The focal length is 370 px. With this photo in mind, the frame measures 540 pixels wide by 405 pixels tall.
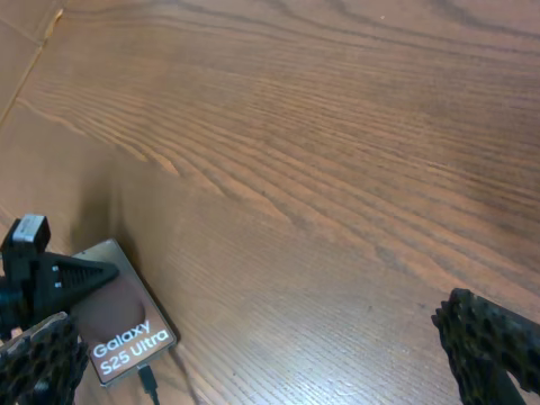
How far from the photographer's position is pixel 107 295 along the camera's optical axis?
385 millimetres

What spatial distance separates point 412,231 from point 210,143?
0.775 feet

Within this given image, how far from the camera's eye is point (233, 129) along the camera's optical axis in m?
0.41

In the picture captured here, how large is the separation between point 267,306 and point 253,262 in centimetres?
4.3

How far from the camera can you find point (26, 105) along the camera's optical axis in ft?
2.14

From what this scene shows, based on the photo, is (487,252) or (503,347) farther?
(487,252)

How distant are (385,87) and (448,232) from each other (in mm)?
145

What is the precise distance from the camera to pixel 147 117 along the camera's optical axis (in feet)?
1.58

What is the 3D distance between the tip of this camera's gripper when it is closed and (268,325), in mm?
242

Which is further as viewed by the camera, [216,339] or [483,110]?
[216,339]

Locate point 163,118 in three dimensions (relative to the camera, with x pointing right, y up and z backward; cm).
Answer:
(-13.9, 10.9, -46.7)

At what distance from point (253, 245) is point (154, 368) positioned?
162 mm

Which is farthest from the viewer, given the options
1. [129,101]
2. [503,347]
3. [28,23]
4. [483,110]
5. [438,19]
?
[28,23]

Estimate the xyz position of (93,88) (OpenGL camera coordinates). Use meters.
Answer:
(-0.282, 0.183, -0.565)

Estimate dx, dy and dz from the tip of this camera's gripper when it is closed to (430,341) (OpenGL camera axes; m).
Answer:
(0.121, -0.065, -0.174)

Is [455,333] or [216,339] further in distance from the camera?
[216,339]

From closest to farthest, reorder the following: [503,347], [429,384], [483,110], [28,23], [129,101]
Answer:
1. [503,347]
2. [429,384]
3. [483,110]
4. [129,101]
5. [28,23]

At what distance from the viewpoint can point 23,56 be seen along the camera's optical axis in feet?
2.21

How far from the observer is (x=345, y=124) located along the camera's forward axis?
13.74 inches

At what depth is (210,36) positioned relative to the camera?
1.556ft

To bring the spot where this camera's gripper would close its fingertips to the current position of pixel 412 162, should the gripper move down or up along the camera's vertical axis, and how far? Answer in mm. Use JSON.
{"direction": "up", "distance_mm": 68}

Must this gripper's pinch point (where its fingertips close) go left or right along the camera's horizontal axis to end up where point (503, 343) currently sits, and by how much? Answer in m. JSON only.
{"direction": "right", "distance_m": 0.052}

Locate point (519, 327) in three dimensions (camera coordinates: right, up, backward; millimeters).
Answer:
(47, -24, -72)

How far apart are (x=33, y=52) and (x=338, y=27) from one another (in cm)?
62.7

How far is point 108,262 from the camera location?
402 millimetres

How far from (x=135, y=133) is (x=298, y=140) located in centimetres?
24.4

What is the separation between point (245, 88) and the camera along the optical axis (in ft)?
1.38
